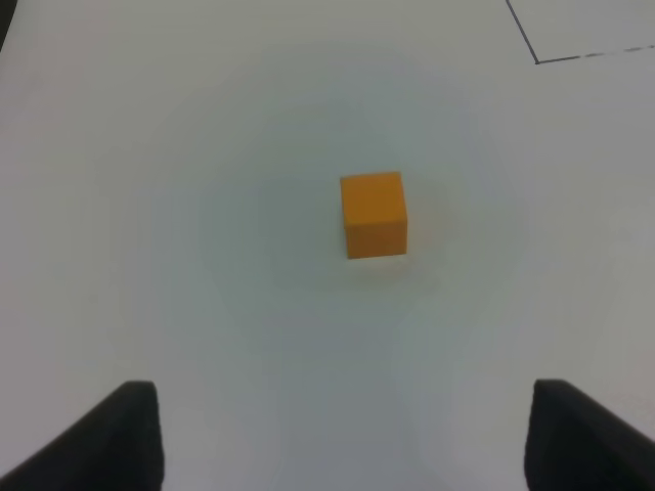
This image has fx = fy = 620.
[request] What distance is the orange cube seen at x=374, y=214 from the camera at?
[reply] About 15.1 inches
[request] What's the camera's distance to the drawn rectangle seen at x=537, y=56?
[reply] About 20.2 inches
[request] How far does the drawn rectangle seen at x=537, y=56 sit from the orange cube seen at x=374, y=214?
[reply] About 9.3 inches
